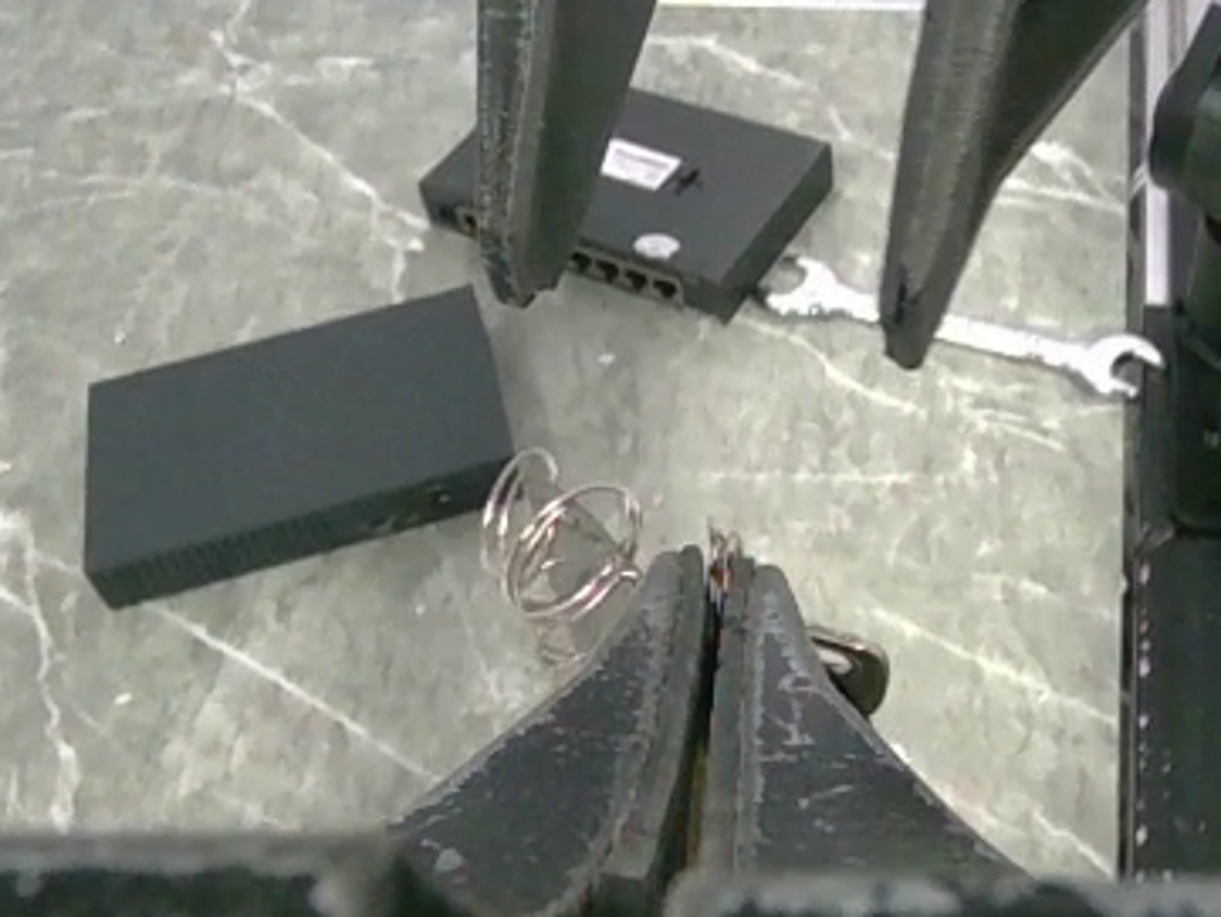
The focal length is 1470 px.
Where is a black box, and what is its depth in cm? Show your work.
Pixel: (299, 441)
Edge pixels: (85, 501), (497, 394)
Size in the image = √((497 - 85)² + (501 - 394)²) = 426 px
True size ≈ 15.8 cm
Depth = focal length · true size / size in the image = 1470 · 15.8 / 426 = 54.5 cm
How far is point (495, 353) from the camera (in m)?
0.615
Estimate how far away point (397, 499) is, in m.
0.544
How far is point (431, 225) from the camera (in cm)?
67.3
